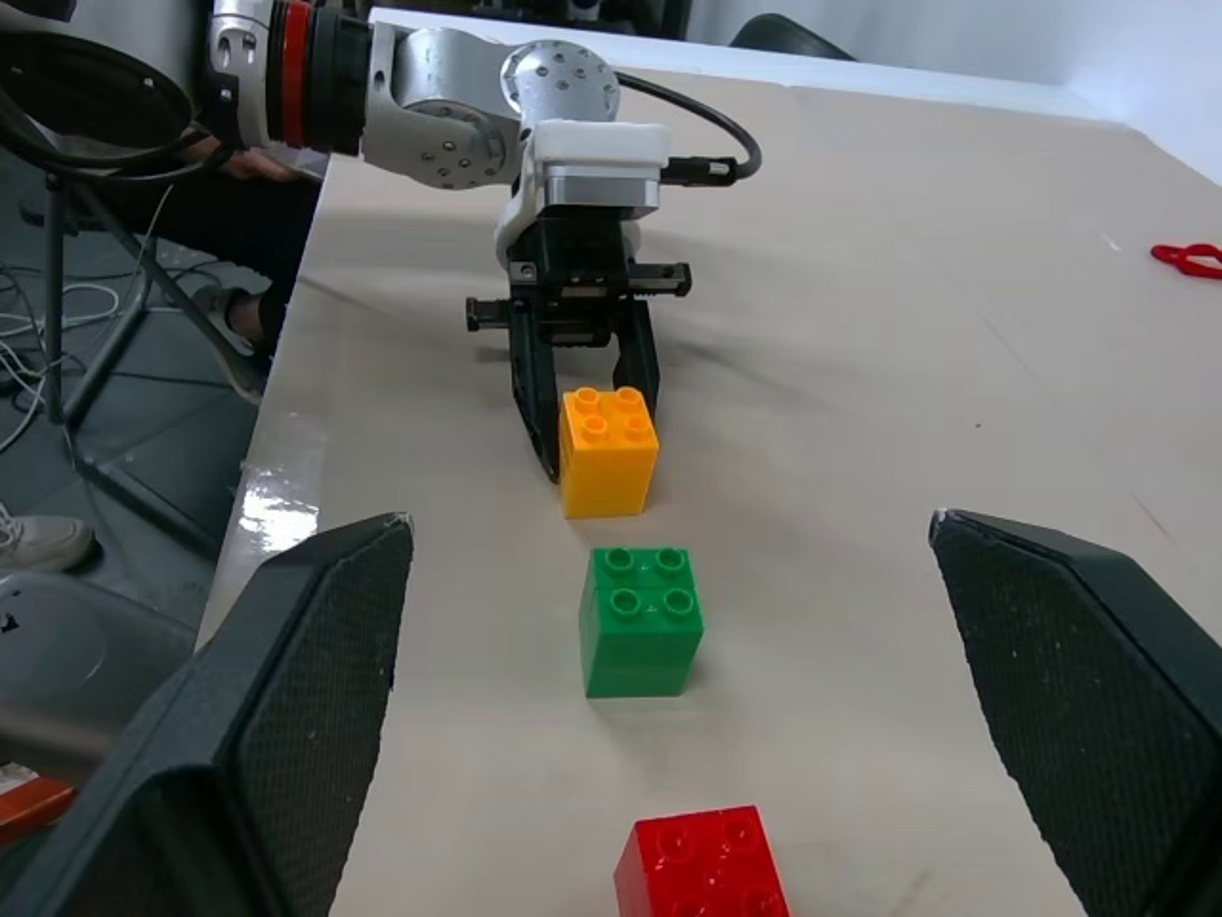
If a cord tied at the lens exactly reached the red cube at pixel <701, 864>, would it be too short for the orange-yellow brick at pixel <608, 440>?
yes
With y measured downward from the top of the image, whose center has the higher y number, the green cube at pixel <642, 629> or the orange-yellow brick at pixel <608, 440>?
the green cube
In a nearest-first ordering of the orange-yellow brick at pixel <608, 440> and the red cube at pixel <701, 864> by distance from the camera, would placing the red cube at pixel <701, 864> first be correct or wrong?
correct
If you read the image row by row starting at the bottom edge, which of the orange-yellow brick at pixel <608, 440> or the red cube at pixel <701, 864> comes up first?
the red cube
If you rotated this photo by 180 degrees, would the red cube at pixel <701, 864> be the lower of the two, compared with the green cube at pixel <642, 629>?
no
